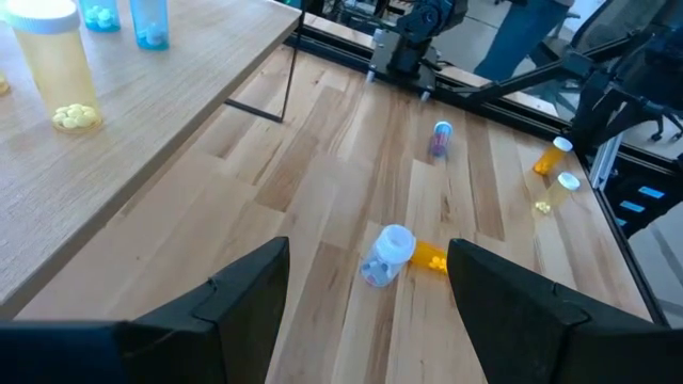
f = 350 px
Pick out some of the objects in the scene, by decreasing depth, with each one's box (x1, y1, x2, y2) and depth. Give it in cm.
1. black metal bracket: [369, 30, 438, 93]; 63.1 cm
2. pale yellow pill bottle: [535, 172, 581, 214]; 46.6 cm
3. clear pill bottle: [360, 224, 416, 287]; 30.8 cm
4. pale yellow pill bottle: [4, 0, 102, 133]; 14.9 cm

